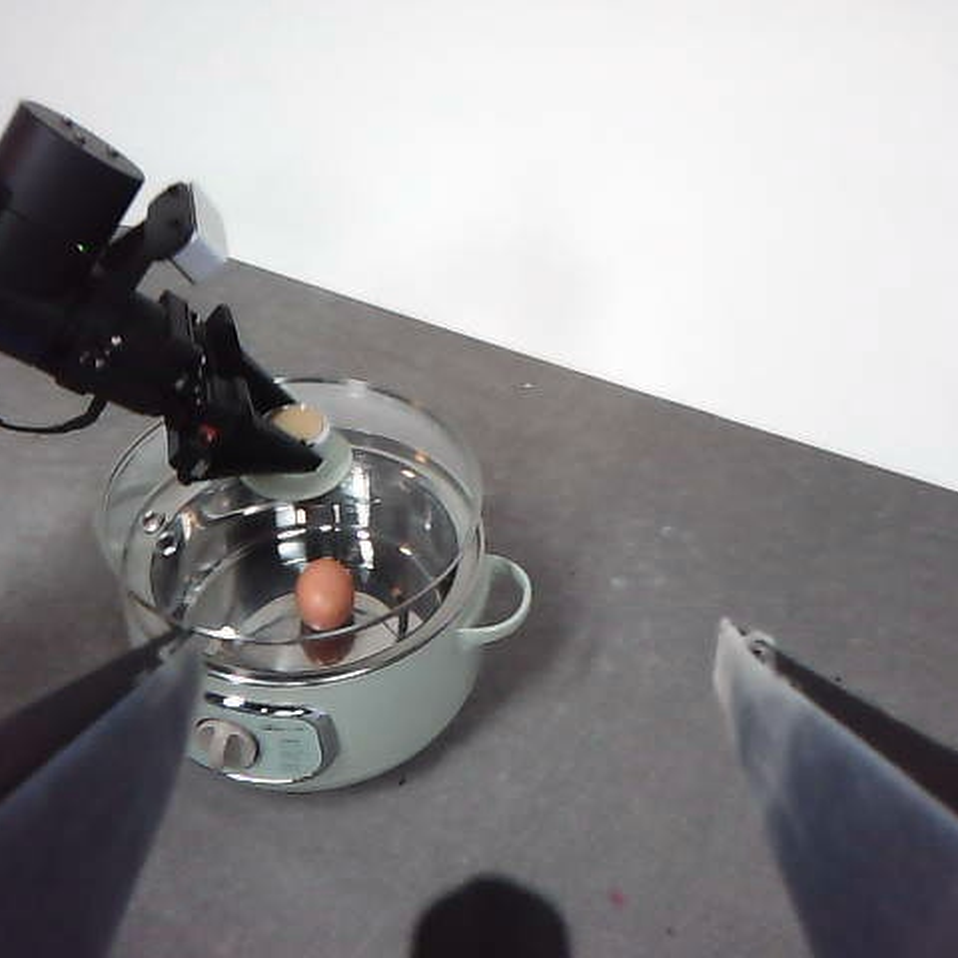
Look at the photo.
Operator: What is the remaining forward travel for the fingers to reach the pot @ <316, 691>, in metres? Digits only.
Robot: 0.324
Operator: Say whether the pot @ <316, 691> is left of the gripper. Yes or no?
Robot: Yes.
